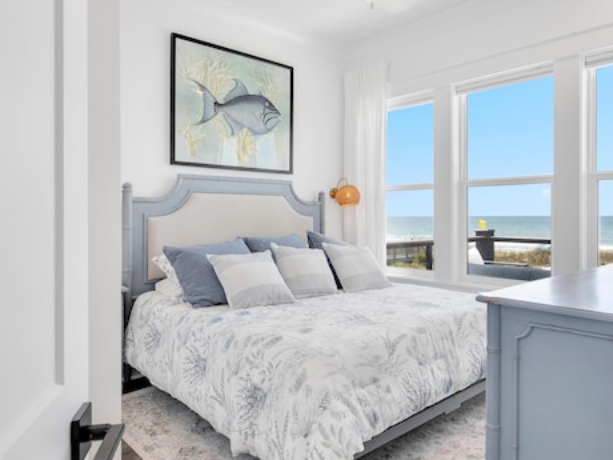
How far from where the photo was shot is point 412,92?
4044mm

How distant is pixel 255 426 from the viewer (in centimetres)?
190

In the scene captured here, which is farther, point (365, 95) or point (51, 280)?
point (365, 95)

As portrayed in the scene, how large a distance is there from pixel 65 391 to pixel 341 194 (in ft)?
12.4

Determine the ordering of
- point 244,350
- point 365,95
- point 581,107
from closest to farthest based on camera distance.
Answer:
point 244,350, point 581,107, point 365,95

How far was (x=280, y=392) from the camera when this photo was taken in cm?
180

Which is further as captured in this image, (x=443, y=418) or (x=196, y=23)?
(x=196, y=23)

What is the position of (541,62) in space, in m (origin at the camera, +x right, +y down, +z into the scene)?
(1.79, -1.27, 3.19)

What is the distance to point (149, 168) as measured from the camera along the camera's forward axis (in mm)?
3411

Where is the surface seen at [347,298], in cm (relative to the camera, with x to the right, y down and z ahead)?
(28, 46, 298)

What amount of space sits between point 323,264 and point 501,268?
5.17 feet

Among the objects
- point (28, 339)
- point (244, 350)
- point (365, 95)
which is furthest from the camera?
point (365, 95)

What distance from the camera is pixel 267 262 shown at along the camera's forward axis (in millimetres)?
2976

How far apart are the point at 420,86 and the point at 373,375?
2948 mm

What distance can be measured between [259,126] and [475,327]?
8.25ft

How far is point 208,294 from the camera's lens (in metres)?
2.82

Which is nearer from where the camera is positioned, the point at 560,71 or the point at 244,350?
the point at 244,350

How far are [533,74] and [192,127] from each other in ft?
9.03

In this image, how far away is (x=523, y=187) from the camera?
348cm

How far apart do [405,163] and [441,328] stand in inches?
92.1

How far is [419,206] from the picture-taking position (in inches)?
166

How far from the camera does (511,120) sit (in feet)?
11.6

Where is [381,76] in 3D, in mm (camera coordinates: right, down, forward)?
(746, -1512, 4208)
